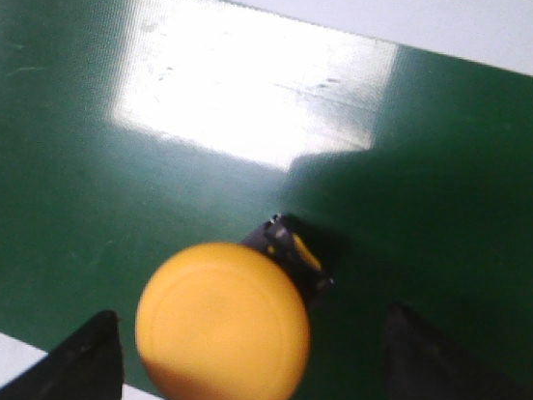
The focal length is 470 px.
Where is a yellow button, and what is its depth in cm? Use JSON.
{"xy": [221, 325], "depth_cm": 9.7}
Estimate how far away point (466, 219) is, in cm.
15.9
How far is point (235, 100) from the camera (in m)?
0.171
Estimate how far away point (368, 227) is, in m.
0.165
